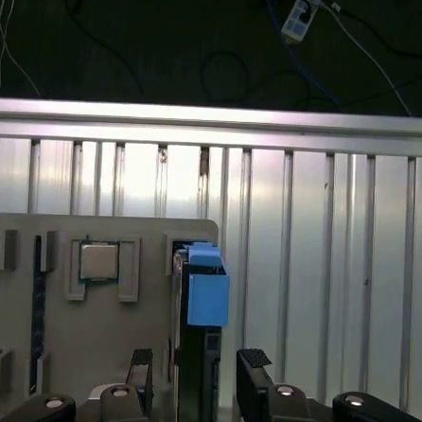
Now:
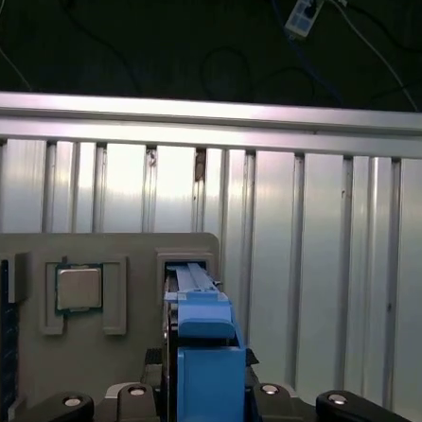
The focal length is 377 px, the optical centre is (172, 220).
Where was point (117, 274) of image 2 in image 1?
[132, 251]
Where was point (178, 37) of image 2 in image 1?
[179, 41]
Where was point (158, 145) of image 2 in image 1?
[168, 144]
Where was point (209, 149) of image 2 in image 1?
[212, 148]
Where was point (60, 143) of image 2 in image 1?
[85, 143]
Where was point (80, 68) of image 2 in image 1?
[86, 71]
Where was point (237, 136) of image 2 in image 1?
[236, 137]
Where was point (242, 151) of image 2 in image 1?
[240, 149]
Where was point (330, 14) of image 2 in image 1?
[324, 19]
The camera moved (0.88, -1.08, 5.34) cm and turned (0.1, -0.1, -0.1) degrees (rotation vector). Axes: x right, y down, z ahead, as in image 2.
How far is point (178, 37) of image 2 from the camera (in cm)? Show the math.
Match in image 1: (179, 41)
Lens distortion: small
Corrected for the turn = (179, 41) rotated by (-0.1, 0.1, 0.1) degrees = (180, 42)
Shift in y = 42 − 37 = 5 px, too small to triangulate
Estimated depth ≈ 114.1 cm
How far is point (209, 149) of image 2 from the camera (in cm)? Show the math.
Match in image 1: (212, 148)
Lens distortion: small
Corrected for the turn = (212, 148) rotated by (-0.1, 0.1, 0.1) degrees = (213, 149)
Shift in x = 213 − 209 = 4 px, too small to triangulate
Estimated depth ≈ 30.3 cm
